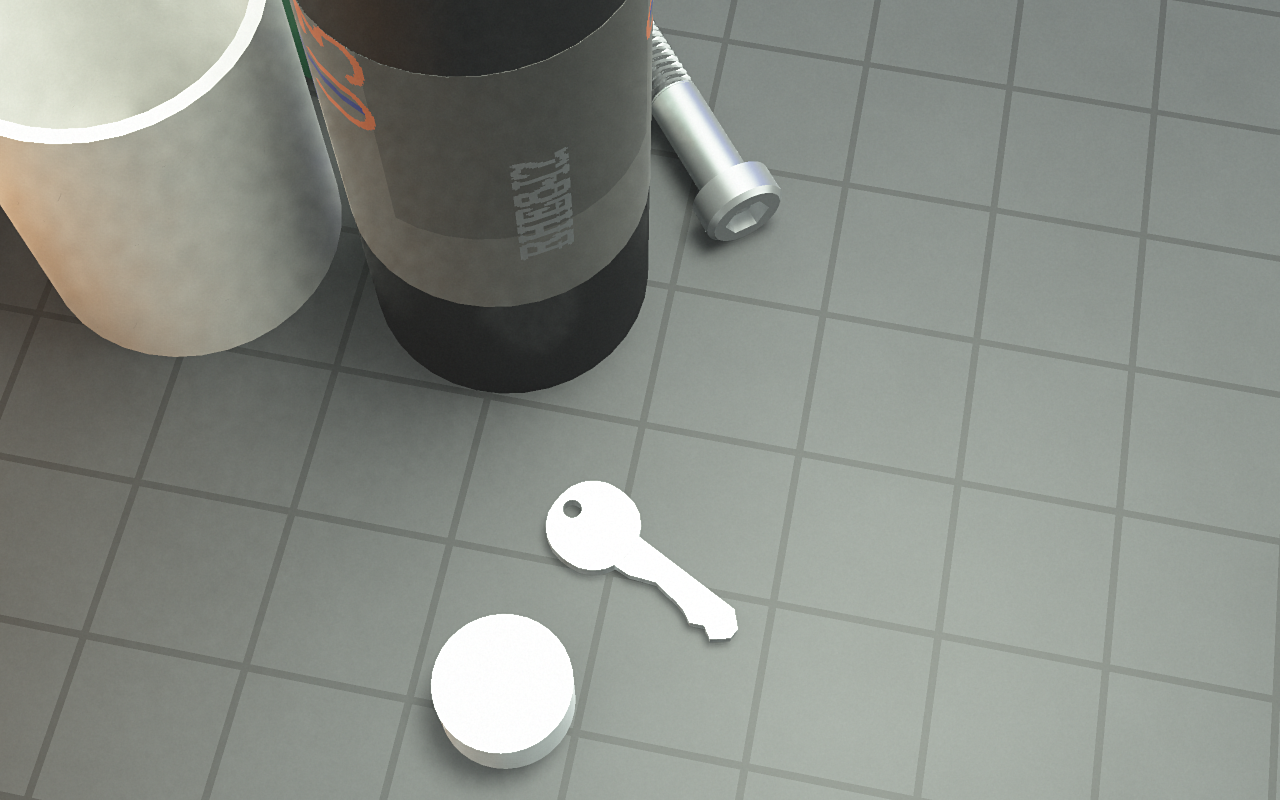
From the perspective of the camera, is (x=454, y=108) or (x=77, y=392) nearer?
(x=454, y=108)

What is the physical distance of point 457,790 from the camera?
326 millimetres

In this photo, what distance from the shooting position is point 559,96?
26.7cm

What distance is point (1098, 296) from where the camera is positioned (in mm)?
371

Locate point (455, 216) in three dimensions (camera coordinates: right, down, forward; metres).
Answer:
(-0.032, -0.032, 0.294)

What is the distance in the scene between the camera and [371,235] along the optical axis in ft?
1.052

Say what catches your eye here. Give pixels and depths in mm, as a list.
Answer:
- bolt (709, 153): 368 mm

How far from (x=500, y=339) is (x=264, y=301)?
0.181 ft

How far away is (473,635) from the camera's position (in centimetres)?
32.4

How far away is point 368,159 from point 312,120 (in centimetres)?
6.2

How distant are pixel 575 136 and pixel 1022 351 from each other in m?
0.130

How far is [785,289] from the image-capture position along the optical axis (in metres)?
0.371

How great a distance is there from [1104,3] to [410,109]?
207mm

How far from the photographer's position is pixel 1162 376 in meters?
0.363

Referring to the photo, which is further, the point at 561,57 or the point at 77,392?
the point at 77,392

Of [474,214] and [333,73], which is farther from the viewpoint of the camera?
[474,214]

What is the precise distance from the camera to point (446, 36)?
24.7 cm

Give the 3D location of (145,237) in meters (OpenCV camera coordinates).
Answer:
(-0.093, -0.031, 0.318)
